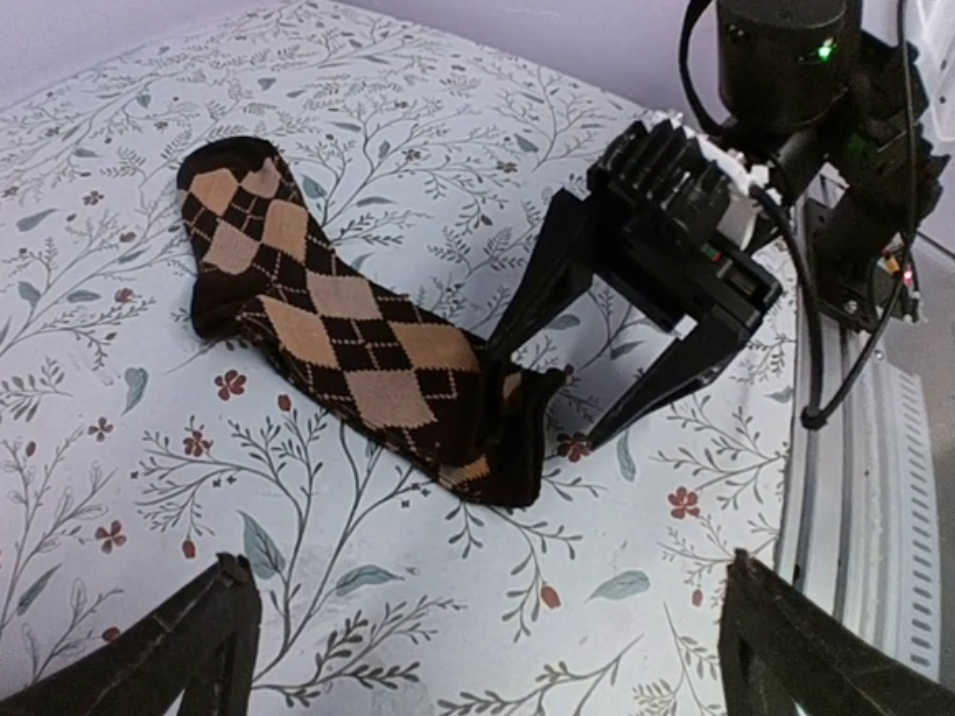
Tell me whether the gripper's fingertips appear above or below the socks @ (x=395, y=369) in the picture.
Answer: below
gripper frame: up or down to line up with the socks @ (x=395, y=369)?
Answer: down
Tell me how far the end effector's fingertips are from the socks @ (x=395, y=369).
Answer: 0.178m
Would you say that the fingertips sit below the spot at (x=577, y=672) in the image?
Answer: no
